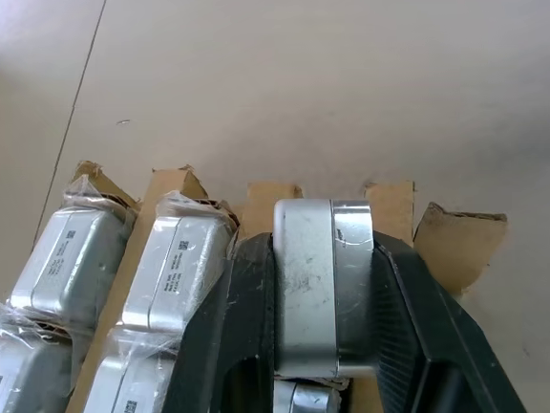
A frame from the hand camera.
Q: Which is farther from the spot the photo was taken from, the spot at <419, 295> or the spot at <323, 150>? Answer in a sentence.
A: The spot at <323, 150> is the more distant one.
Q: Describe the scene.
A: A black two-fingered gripper is around a silver, rounded item above a light-coloured floor. Other silver items in clear plastic sit to the left, separated by brown cardboard, and torn cardboard flaps stick up behind the gripper.
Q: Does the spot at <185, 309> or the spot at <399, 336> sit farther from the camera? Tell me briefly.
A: The spot at <185, 309>.
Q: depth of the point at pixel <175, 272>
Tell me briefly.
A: 12.9 centimeters from the camera.
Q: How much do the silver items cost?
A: I can't tell their price from the photo.
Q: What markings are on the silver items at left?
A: Small dark printed text and square codes
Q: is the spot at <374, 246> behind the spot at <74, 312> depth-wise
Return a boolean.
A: false
